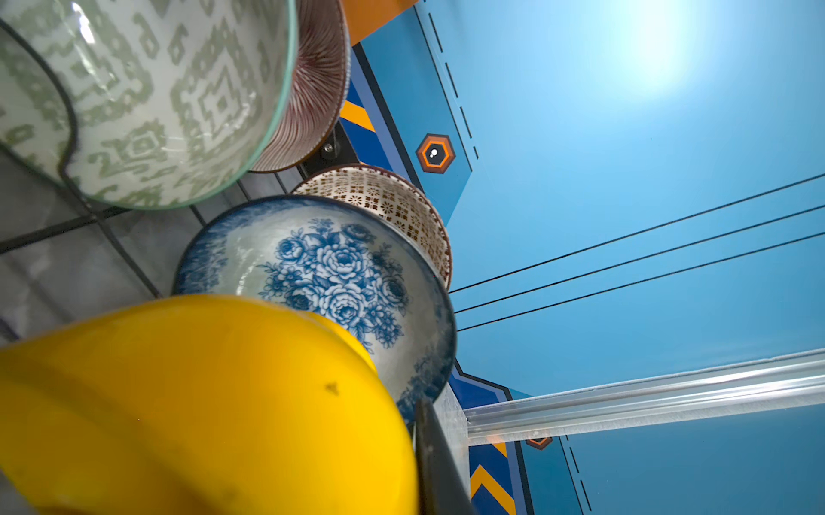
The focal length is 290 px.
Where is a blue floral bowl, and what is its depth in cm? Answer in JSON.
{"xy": [305, 252], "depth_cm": 14.8}
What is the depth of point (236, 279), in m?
0.137
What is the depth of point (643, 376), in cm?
45.9
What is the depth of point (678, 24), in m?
0.269
